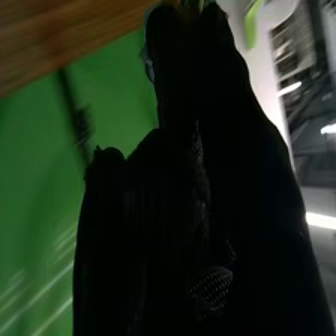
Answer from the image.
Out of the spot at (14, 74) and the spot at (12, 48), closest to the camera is the spot at (12, 48).
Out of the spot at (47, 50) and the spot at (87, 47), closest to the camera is the spot at (47, 50).
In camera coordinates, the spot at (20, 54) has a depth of 20.4 centimeters.
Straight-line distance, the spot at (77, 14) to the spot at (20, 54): 7.4 centimeters.
